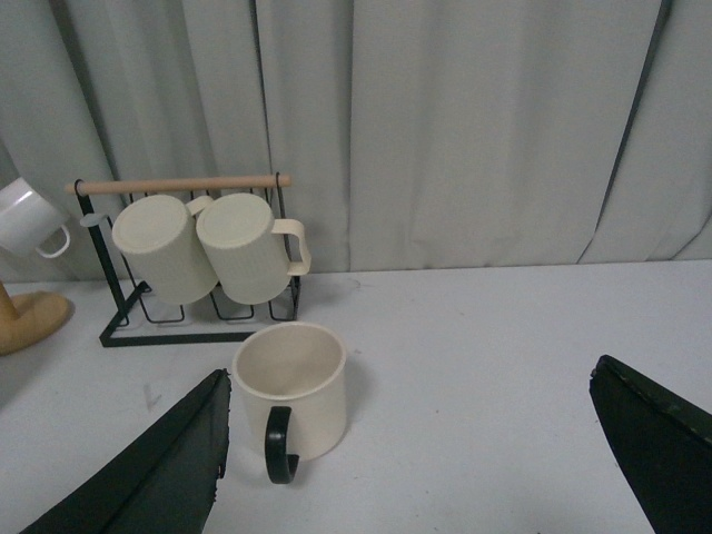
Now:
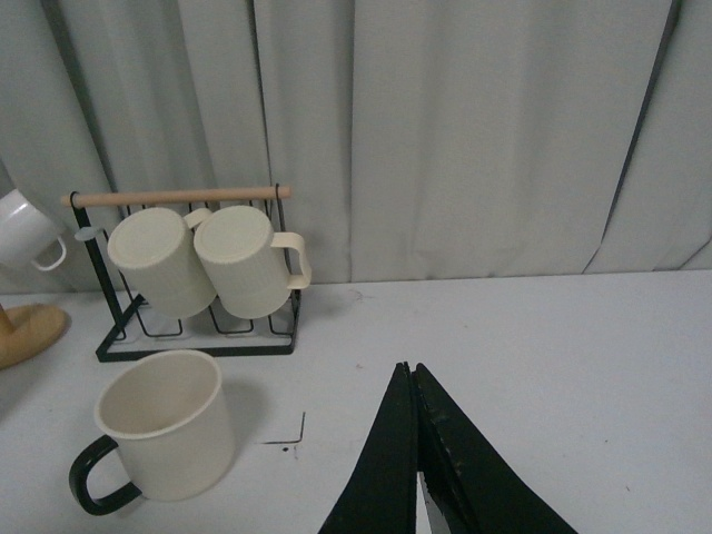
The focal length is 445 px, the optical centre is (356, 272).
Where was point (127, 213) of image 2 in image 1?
[130, 200]
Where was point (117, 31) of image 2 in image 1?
[120, 21]
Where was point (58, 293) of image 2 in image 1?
[61, 281]
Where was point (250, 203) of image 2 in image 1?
[251, 190]
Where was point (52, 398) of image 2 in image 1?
[58, 381]
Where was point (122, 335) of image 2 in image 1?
[126, 321]
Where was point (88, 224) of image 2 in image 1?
[92, 211]
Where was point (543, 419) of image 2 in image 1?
[536, 402]
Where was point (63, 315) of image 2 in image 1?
[67, 302]
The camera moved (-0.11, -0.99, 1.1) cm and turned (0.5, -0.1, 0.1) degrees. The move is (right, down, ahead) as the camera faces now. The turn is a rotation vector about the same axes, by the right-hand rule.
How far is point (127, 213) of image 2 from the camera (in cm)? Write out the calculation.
Match in image 1: (130, 200)
Lens distortion: small
With the camera's turn undone = (130, 200) rotated by (-0.5, 0.1, -0.1) degrees = (131, 204)
Shift in y = 204 − 213 = -9 px, too small to triangulate
Estimated depth ≈ 50.6 cm
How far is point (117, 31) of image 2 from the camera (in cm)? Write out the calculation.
Match in image 1: (120, 21)
Lens distortion: small
With the camera's turn undone = (120, 21) rotated by (-0.5, 0.1, -0.1) degrees = (122, 27)
Shift in x = 122 − 117 = 5 px, too small to triangulate
Estimated depth ≈ 42.7 cm
